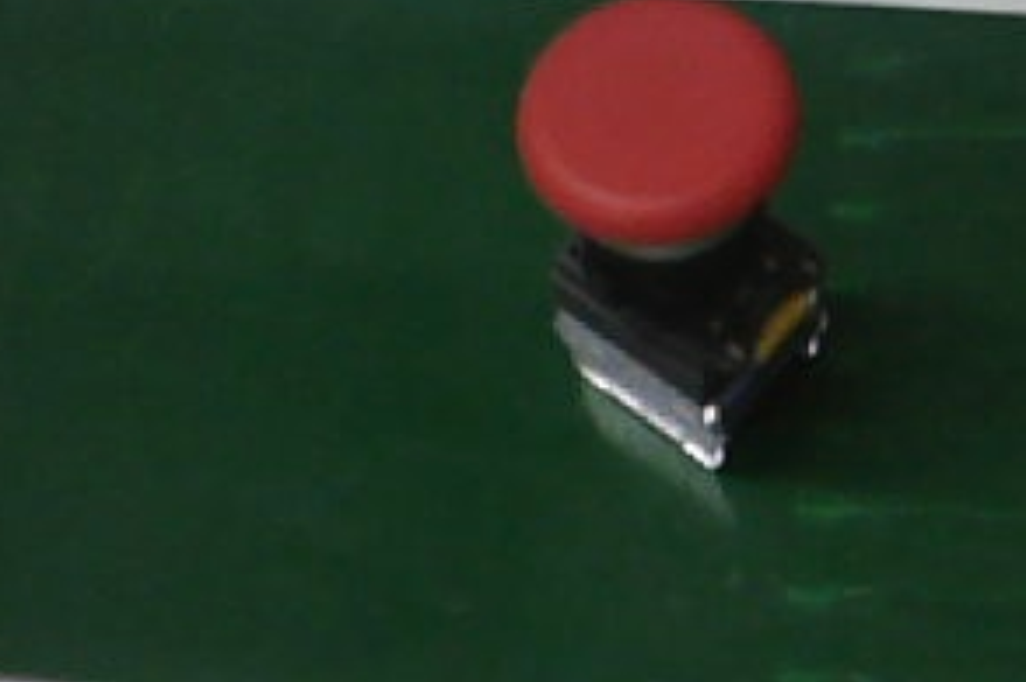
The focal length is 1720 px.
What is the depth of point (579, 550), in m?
0.290
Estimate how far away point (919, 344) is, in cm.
29.8
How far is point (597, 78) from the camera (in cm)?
23.7
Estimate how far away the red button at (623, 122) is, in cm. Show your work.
True span ≈ 3.8 cm
Endpoints: (520, 122), (800, 122)
Apparent span = 800 - 520 = 280 px
Depth = focal length * true span / apparent span = 1720 * 3.8 / 280 = 23.3 cm
